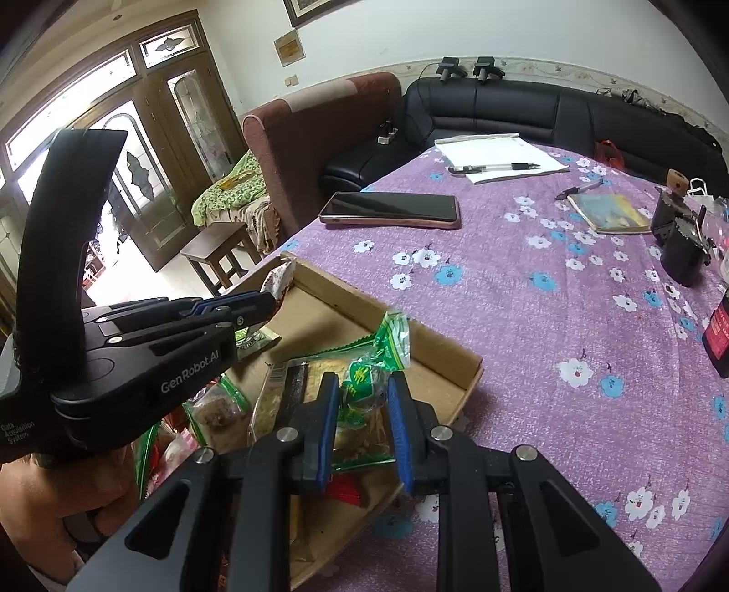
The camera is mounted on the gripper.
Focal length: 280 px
What is the true 3D distance from the surface at <345, 142> to the green-wrapped snack at <377, 355> in mm? Leave out the unit. Answer: 1403
Now find how far the packet at <280, 280> is from the surface at <417, 79>. In mm, please. Leave out the unit. Answer: 1612
How far is the packet at <280, 280> from where the picture was taken in mm? Leave out the unit. Answer: 184
Can you tell how much farther the camera is from the surface at <491, 362> than from the green-wrapped snack at <377, 355> in mm? Leave out the unit. Answer: 56
